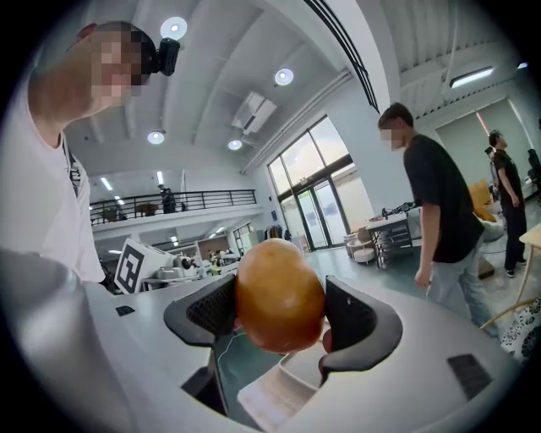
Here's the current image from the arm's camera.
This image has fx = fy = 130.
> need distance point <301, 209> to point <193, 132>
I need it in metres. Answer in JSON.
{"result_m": 5.5}
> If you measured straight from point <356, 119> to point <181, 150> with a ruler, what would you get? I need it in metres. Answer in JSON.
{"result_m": 6.7}
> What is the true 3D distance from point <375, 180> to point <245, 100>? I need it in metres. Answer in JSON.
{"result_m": 4.4}
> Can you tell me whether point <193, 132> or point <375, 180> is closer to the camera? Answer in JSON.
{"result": "point <375, 180>"}
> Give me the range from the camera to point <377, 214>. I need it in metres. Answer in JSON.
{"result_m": 2.8}
